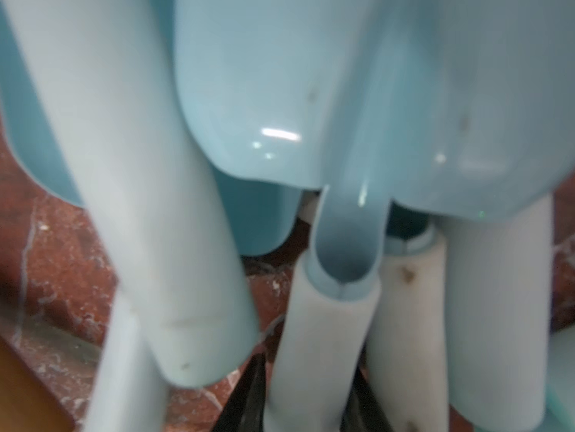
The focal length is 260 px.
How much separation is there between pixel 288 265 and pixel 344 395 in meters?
0.037

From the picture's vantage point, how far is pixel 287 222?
7.3 cm

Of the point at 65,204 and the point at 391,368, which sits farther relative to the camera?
the point at 65,204

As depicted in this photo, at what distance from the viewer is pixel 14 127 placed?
68 millimetres

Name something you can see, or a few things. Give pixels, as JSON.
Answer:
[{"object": "pale handle", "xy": [322, 335]}]

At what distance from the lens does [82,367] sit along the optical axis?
117 mm

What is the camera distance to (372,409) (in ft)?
0.216

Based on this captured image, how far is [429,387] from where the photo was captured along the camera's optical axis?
2.58 inches

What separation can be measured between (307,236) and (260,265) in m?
0.019

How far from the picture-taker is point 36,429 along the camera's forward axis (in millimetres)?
80

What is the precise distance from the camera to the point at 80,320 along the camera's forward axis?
10.6 centimetres

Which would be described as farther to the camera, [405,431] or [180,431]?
[180,431]

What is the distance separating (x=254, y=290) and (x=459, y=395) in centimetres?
6.6

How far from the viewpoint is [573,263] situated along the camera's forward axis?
0.244 ft

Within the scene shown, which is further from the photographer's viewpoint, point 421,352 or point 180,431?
point 180,431

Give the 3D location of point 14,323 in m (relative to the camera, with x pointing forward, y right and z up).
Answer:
(0.110, -0.109, -0.040)

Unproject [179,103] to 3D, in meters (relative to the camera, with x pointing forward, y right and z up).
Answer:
(0.050, -0.020, 0.020)

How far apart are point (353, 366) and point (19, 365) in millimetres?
102
